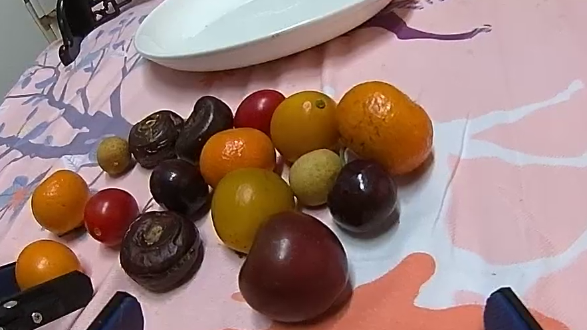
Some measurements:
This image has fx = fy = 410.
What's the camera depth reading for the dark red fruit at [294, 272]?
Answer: About 5.2 inches.
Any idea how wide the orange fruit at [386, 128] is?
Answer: About 1.8 inches.
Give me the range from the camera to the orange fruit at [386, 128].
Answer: About 6.5 inches.
